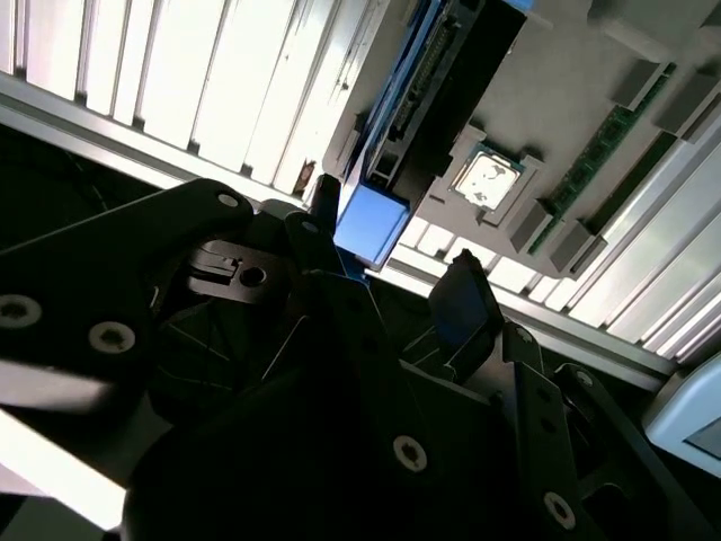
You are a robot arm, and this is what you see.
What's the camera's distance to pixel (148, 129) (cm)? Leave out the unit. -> 30.7
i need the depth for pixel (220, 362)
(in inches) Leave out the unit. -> 58.1
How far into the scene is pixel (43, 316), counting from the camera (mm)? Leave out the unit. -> 60
